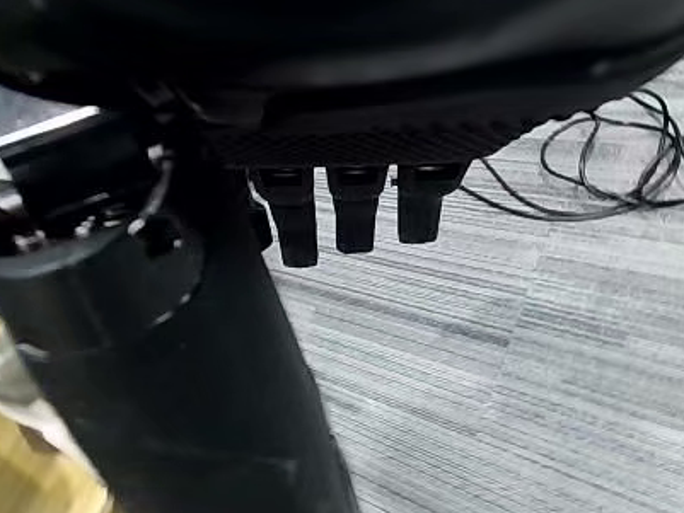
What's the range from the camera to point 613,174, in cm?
68.8 centimeters.
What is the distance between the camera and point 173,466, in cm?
7.6 centimeters.
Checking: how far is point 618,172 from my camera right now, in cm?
68.7 centimeters.
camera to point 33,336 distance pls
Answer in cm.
6.3 centimeters.
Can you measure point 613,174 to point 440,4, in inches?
28.4 inches.
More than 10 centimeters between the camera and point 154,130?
Nope.
